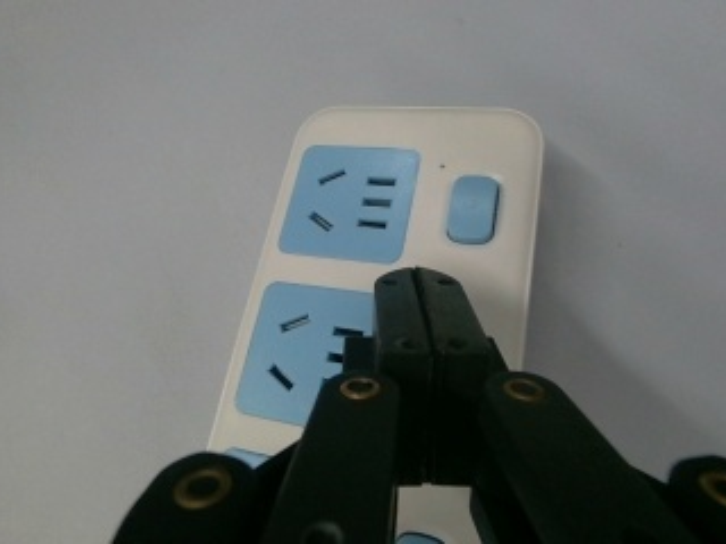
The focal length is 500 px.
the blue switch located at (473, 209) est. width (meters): 0.01
